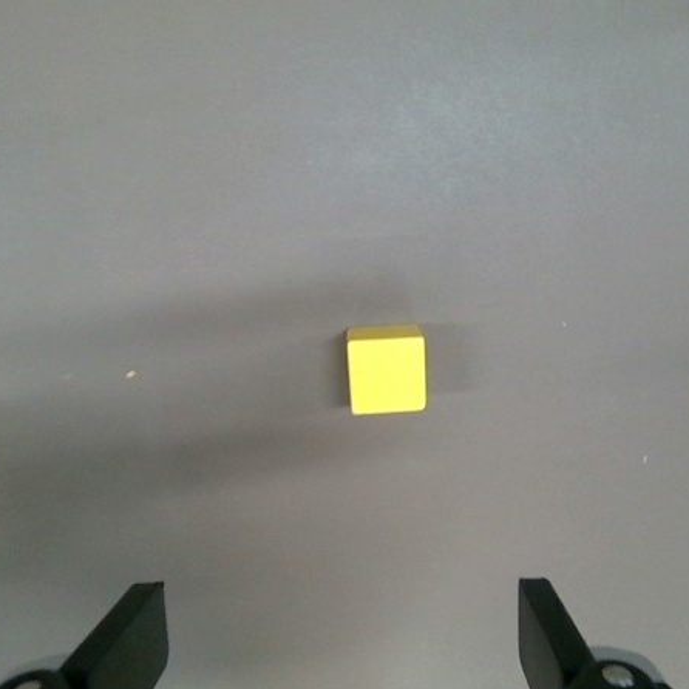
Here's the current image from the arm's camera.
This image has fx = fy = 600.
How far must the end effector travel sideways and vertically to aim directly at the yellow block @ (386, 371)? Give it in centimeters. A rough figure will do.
Right by 2 cm, up by 3 cm

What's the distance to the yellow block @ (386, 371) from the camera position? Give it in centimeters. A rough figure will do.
40 cm

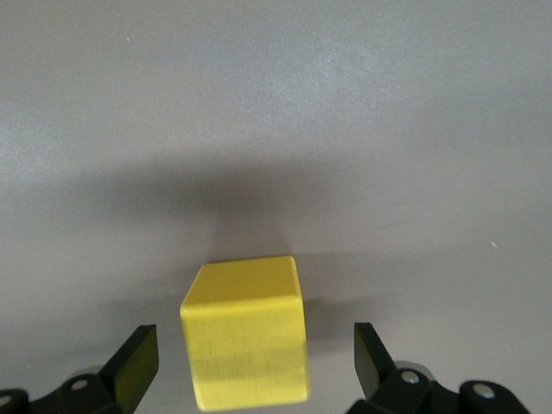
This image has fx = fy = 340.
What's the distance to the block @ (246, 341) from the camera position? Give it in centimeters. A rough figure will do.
13 cm

